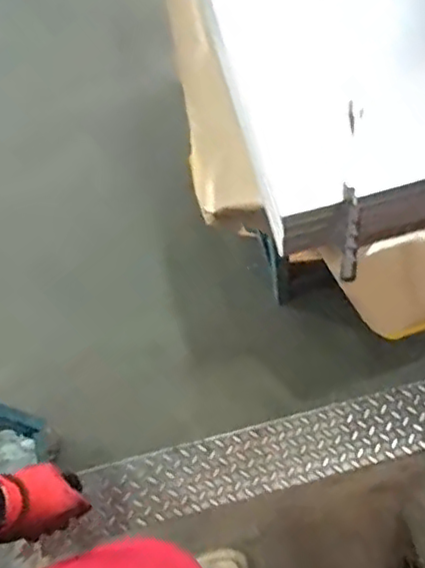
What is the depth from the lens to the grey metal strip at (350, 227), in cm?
85.1
